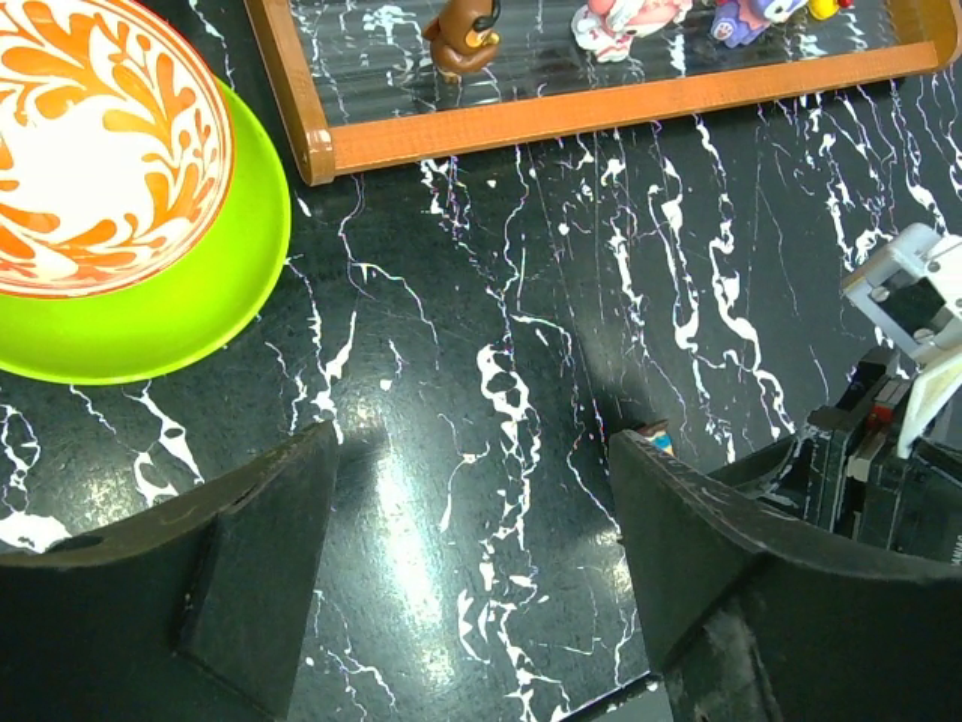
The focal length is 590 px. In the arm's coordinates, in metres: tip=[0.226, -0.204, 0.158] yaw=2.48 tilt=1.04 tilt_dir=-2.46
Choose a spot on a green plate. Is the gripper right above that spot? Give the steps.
Green plate: pixel (148, 330)
Spot straight below the gripper: (368, 441)
Error right in the image ≈ -0.098 m
Error up in the image ≈ 0.046 m
Image right, in the arm's axes = (cos(yaw), sin(yaw)) = (cos(2.48), sin(2.48)) = (-0.789, 0.614)
Image up, in the arm's axes = (-sin(yaw), cos(yaw)) = (-0.614, -0.789)
Move = error right * image right + error up * image up = -0.098 * (-0.789, 0.614) + 0.046 * (-0.614, -0.789) = (0.049, -0.096) m
New position = tip + move = (0.226, -0.204) + (0.049, -0.096) = (0.275, -0.300) m
Distance to move = sqrt(0.049^2 + (-0.096)^2) = 0.108 m
Lined up (within 0.02 m)? 0.108 >= 0.02, so no
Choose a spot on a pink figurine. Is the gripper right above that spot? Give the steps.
Pink figurine: pixel (606, 26)
Spot straight below the gripper: (368, 441)
Error right in the image ≈ 0.111 m
Error up in the image ≈ 0.221 m
Image right, in the arm's axes = (cos(yaw), sin(yaw)) = (cos(2.48), sin(2.48)) = (-0.789, 0.614)
Image up, in the arm's axes = (-sin(yaw), cos(yaw)) = (-0.614, -0.789)
Move = error right * image right + error up * image up = 0.111 * (-0.789, 0.614) + 0.221 * (-0.614, -0.789) = (-0.223, -0.106) m
New position = tip + move = (0.226, -0.204) + (-0.223, -0.106) = (0.003, -0.310) m
Distance to move = sqrt((-0.223)^2 + (-0.106)^2) = 0.247 m
Lined up (within 0.02 m)? 0.247 >= 0.02, so no
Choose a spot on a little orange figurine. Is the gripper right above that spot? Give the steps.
Little orange figurine: pixel (462, 36)
Spot straight below the gripper: (368, 441)
Error right in the image ≈ 0.025 m
Error up in the image ≈ 0.180 m
Image right, in the arm's axes = (cos(yaw), sin(yaw)) = (cos(2.48), sin(2.48)) = (-0.789, 0.614)
Image up, in the arm's axes = (-sin(yaw), cos(yaw)) = (-0.614, -0.789)
Move = error right * image right + error up * image up = 0.025 * (-0.789, 0.614) + 0.180 * (-0.614, -0.789) = (-0.130, -0.127) m
New position = tip + move = (0.226, -0.204) + (-0.130, -0.127) = (0.096, -0.331) m
Distance to move = sqrt((-0.130)^2 + (-0.127)^2) = 0.182 m
Lined up (within 0.02 m)? 0.182 >= 0.02, so no
